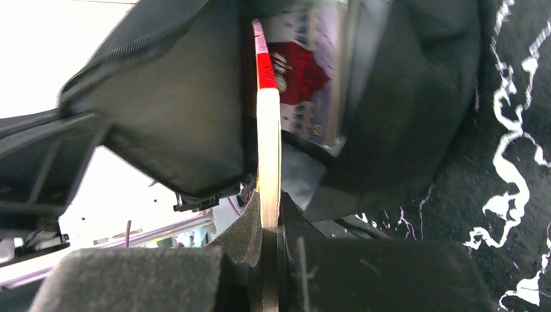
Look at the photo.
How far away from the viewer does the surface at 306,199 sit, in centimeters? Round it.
~26 centimetres
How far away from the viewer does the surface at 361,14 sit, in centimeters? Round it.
~23 centimetres
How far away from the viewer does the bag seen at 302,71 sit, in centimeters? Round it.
~29 centimetres
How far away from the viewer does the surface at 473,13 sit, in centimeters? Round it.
~19 centimetres
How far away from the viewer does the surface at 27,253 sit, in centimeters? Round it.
~44 centimetres
